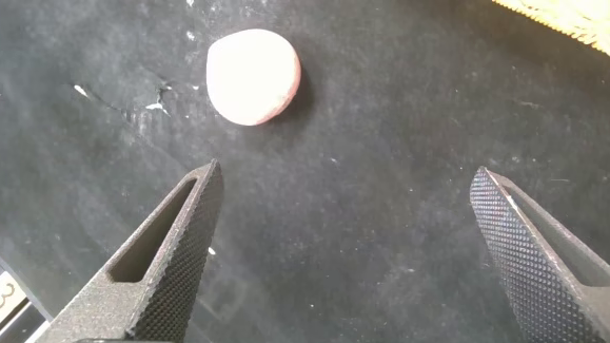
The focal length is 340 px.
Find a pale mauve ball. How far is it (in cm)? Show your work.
Pixel: (252, 61)
Edges: (253, 30), (253, 125)
Size in the image = 125 - 30 = 95 px
True size: about 6.9 cm
Distance from the camera = focal length * true size / size in the image = 340 * 6.9 / 95 = 24.7 cm
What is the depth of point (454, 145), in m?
0.225
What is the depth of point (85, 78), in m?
0.342
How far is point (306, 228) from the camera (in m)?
0.263
